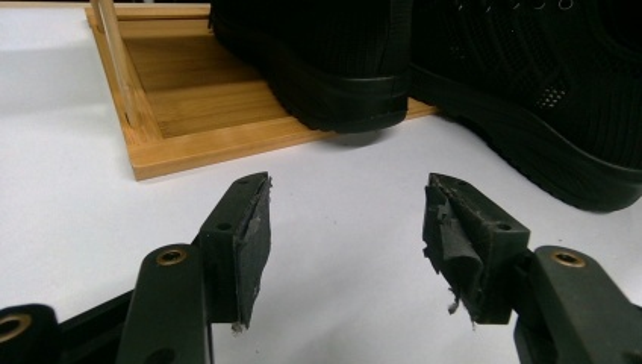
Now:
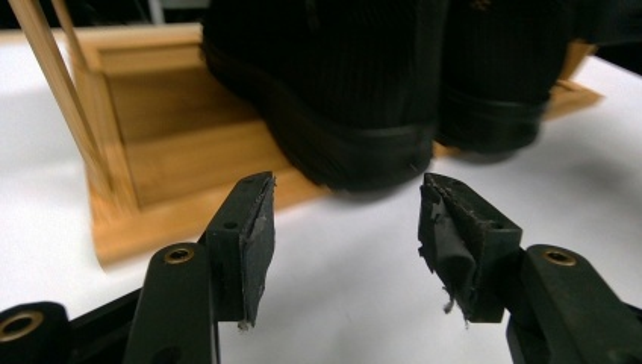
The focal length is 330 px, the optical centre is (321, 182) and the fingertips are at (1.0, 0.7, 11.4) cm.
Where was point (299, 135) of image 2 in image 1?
[295, 86]
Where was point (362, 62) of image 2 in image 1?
[348, 21]
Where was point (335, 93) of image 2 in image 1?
[326, 47]
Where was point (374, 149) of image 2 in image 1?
[358, 94]
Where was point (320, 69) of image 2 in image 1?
[314, 28]
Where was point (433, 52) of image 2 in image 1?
[405, 14]
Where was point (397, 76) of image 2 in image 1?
[376, 32]
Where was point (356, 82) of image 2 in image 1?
[343, 38]
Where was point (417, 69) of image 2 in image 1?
[391, 26]
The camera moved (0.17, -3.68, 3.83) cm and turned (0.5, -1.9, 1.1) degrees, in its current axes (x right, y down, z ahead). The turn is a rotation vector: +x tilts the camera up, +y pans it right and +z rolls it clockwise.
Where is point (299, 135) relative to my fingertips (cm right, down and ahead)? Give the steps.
In image 1: (295, 86)
Lens distortion: small
Without the rotation = (295, 86) rotated by (-0.5, 1.9, -1.1) degrees = (304, 90)
Disparity in y = 90 - 135 = -45 px
Pixels from centre = 90 - 182 = -92 px
Depth = (focal length * move down - pixels from centre * move ahead) / disparity = (330 * (-3.68) - (-92) * 3.83) / (-45) = (-1214.4 - (-352.36)) / (-45) = -862.04 / (-45) = 19.2 cm
Right of the camera = (x - centre x) * depth / focal length = (299 - 321) * 19.2 / 330 = -1.3 cm
Down from the camera = (y - centre y) * depth / focal length = (135 - 182) * 19.2 / 330 = -2.7 cm
From the fingertips = (right, down, depth) - fingertips = (-1.3, -2.7, 19.2) - (1.0, 0.7, 11.4) = (-2.3, -3.4, 7.8) cm
Between the fingers? no
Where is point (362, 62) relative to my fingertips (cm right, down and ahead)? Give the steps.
In image 1: (348, 21)
Lens distortion: small
Without the rotation = (348, 21) rotated by (-0.5, 1.9, -1.1) degrees = (356, 23)
Disparity in y = 23 - 62 = -39 px
Pixels from centre = 23 - 182 = -159 px
Depth = (focal length * move down - pixels from centre * move ahead) / disparity = (330 * (-3.68) - (-159) * 3.83) / (-39) = (-1214.4 - (-608.97)) / (-39) = -605.43 / (-39) = 15.5 cm
Right of the camera = (x - centre x) * depth / focal length = (362 - 321) * 15.5 / 330 = 1.9 cm
Down from the camera = (y - centre y) * depth / focal length = (62 - 182) * 15.5 / 330 = -5.6 cm
From the fingertips = (right, down, depth) - fingertips = (1.9, -5.6, 15.5) - (1.0, 0.7, 11.4) = (0.9, -6.3, 4.1) cm
Between the fingers? no
